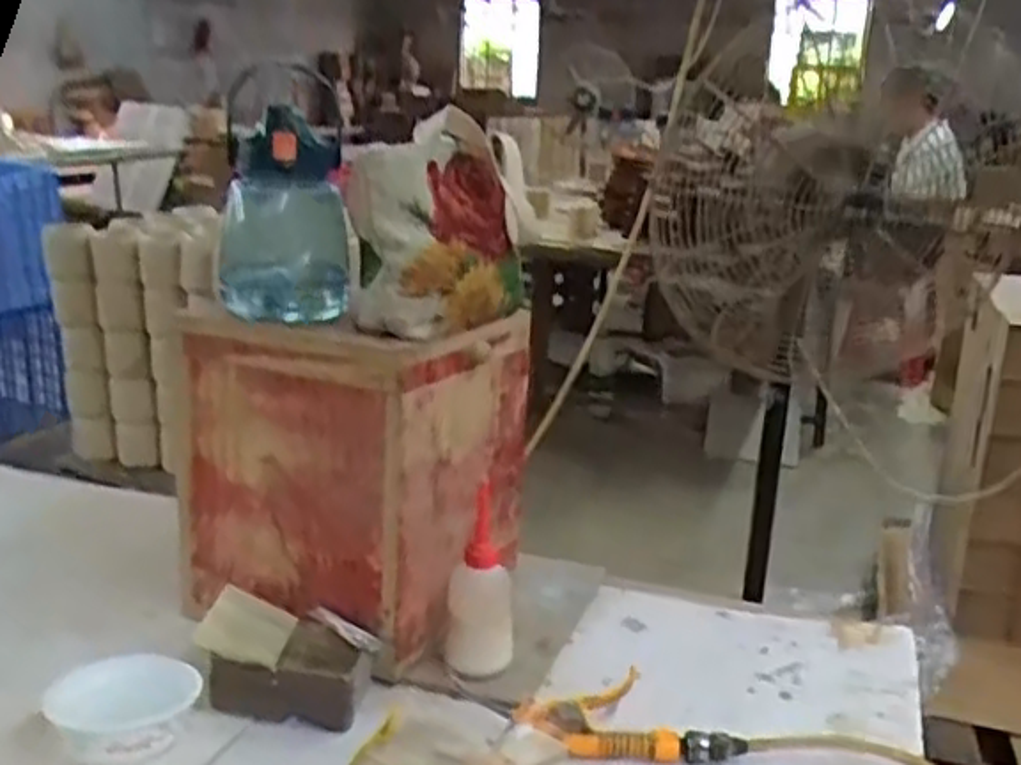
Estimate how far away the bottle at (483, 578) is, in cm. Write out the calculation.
Endpoints: (484, 480), (484, 677)
True size ≈ 17.8 cm
Apparent size = 677 - 480 = 197 px
Focal length ≈ 1000 px
Depth = focal length × true size / apparent size = 1000 × 17.8 / 197 = 90.4 cm
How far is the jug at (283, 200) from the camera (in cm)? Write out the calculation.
Endpoints: (282, 103), (280, 322)
True size ≈ 20.3 cm
Apparent size = √((282 - 280)² + (322 - 103)²) = 219 px
Depth = focal length × true size / apparent size = 1000 × 20.3 / 219 = 92.7 cm
